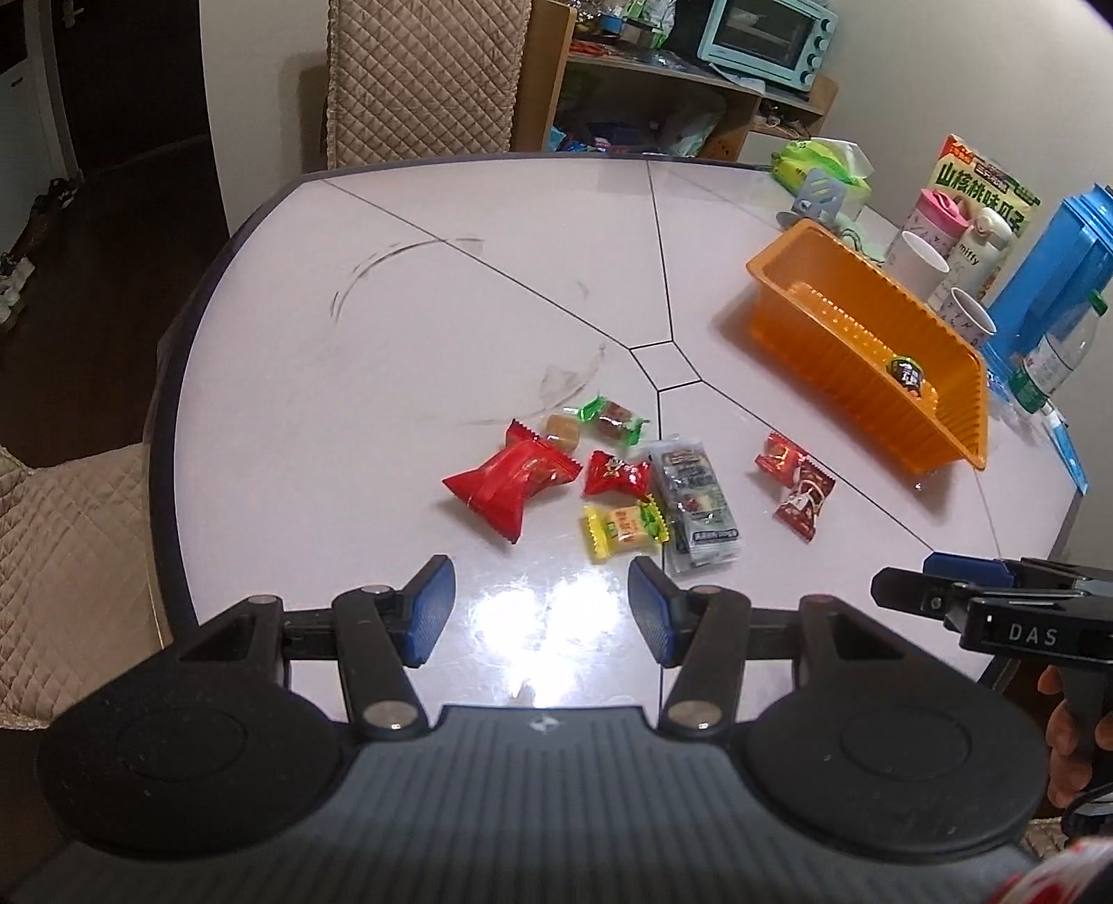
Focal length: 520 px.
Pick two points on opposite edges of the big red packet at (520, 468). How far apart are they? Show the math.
Physical size ≈ 6.0 cm
Endpoints: (477, 514), (546, 441)
Size in the image = √((546 − 477)² + (514 − 441)²) = 100 px
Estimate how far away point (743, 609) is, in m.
0.092
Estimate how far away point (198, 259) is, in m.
1.397
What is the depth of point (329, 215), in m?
0.453
